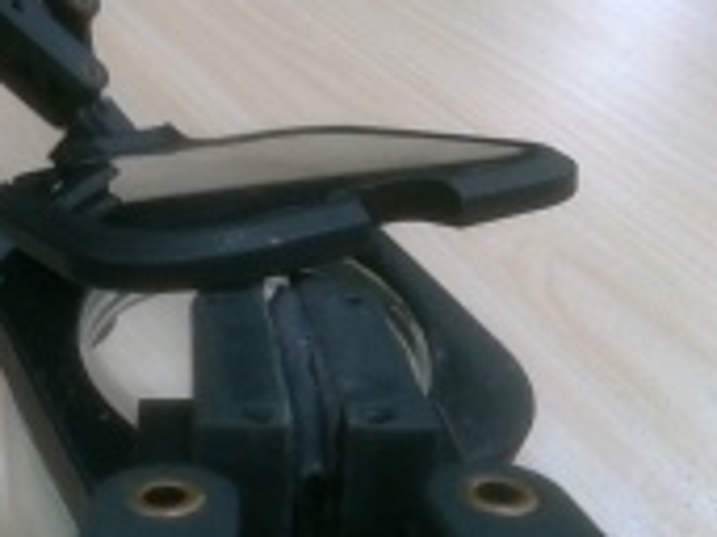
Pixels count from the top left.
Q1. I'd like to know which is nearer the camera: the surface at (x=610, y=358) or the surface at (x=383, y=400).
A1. The surface at (x=383, y=400).

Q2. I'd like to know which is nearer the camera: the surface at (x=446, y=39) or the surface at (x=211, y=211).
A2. The surface at (x=211, y=211).

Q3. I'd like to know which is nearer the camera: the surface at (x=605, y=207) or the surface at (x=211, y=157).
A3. The surface at (x=211, y=157).

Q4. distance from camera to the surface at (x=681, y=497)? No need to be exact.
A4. 258 millimetres.

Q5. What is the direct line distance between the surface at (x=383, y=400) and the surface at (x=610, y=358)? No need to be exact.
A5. 228 millimetres.

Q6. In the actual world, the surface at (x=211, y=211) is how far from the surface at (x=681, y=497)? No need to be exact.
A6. 169 millimetres.

